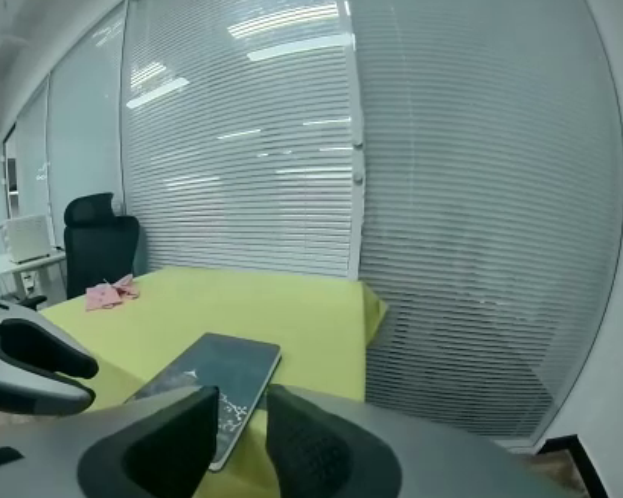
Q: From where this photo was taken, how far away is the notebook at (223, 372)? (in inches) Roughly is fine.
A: Approx. 10 in
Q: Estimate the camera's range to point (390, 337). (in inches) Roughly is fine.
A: Approx. 31 in
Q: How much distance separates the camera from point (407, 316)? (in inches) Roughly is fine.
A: Approx. 30 in
